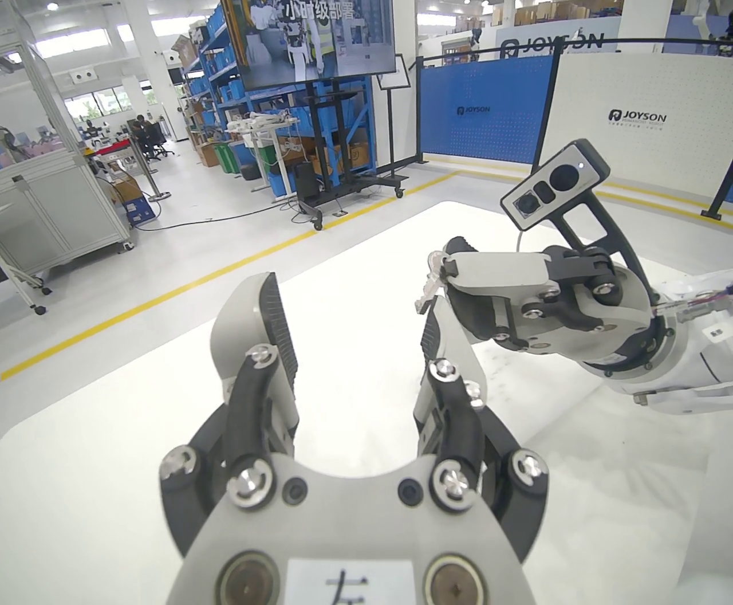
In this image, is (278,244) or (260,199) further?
(260,199)

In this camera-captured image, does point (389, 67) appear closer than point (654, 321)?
No

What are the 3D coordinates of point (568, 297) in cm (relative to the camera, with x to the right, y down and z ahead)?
(11.0, -0.2, 13.8)

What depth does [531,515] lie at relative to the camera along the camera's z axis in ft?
0.21

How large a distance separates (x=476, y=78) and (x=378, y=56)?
1.15m

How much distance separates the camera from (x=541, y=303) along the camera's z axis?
14.1 centimetres

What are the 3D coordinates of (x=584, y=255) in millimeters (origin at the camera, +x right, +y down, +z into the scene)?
(121, -25, 140)

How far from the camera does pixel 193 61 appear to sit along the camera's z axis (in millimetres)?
4513

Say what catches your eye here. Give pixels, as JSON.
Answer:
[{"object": "small silver metal key", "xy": [429, 285]}]

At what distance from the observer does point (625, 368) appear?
0.18 metres

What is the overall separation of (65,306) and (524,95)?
4212mm

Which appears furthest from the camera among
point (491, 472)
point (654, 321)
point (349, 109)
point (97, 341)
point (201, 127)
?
point (201, 127)

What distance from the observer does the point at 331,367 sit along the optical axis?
0.36 m

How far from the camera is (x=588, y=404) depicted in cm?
29.4

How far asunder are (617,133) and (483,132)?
1210mm

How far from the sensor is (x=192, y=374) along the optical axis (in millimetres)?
374

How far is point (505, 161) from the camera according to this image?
9.396 feet

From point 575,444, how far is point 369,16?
2923mm
